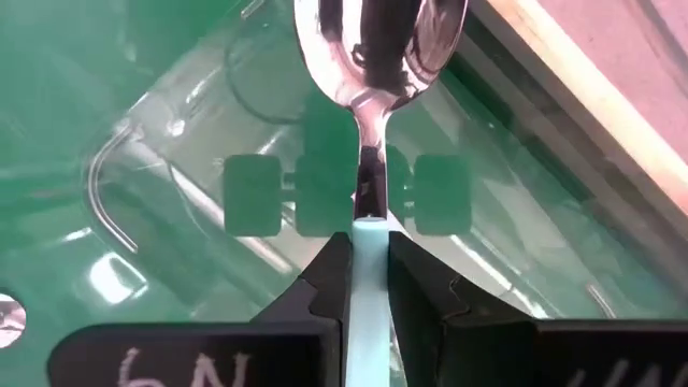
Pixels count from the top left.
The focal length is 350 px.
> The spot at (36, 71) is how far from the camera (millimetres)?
145 millimetres from the camera.
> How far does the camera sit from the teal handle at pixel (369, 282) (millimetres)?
Somewhere near 95 millimetres.
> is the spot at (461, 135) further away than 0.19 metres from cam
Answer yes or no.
no
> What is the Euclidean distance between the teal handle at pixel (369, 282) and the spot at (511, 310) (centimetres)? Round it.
Best guess: 4 centimetres.
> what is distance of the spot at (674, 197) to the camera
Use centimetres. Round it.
Estimated at 14 centimetres.
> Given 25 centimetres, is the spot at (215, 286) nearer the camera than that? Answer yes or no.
yes
